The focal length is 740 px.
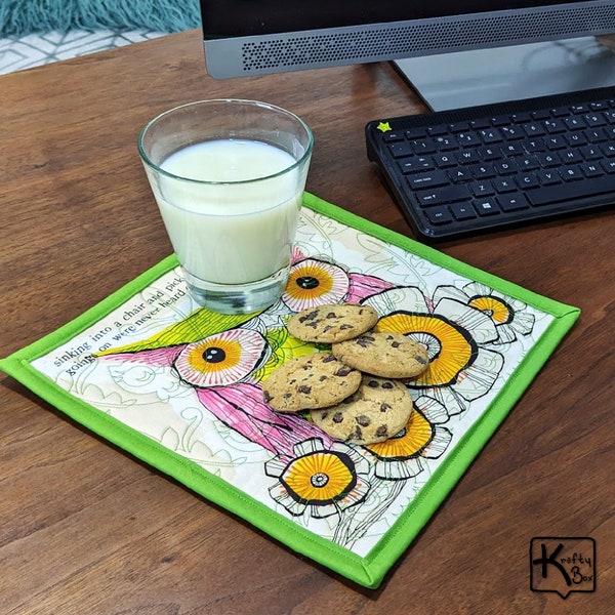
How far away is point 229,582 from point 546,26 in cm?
63

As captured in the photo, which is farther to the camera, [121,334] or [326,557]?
[121,334]

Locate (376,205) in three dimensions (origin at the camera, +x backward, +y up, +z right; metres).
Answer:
(-0.65, 0.09, 0.06)

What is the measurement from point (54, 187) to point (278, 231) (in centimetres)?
26

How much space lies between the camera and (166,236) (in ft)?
2.00

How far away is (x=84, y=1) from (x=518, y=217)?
45.5 inches

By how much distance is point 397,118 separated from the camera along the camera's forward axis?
27.2 inches

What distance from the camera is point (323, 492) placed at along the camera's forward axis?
1.35 feet

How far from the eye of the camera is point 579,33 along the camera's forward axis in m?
0.76

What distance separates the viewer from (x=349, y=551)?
382 millimetres

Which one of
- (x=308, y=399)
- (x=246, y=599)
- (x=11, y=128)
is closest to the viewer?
(x=246, y=599)

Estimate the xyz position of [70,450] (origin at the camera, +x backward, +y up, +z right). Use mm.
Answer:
(-444, -86, -143)

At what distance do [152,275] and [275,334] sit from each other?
0.12 metres

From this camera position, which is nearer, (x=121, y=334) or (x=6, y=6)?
(x=121, y=334)

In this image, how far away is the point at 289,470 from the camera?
422 mm

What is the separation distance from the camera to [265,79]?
0.82m

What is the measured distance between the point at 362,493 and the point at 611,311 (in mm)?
252

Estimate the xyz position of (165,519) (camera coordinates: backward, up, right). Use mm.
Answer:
(-408, -117, -79)

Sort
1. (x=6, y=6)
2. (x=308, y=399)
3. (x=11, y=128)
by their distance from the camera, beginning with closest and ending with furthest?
1. (x=308, y=399)
2. (x=11, y=128)
3. (x=6, y=6)

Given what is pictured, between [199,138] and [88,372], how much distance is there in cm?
19

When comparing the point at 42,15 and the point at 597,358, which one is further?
the point at 42,15

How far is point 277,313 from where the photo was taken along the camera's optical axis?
0.54m

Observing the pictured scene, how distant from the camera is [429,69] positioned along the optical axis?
814 mm
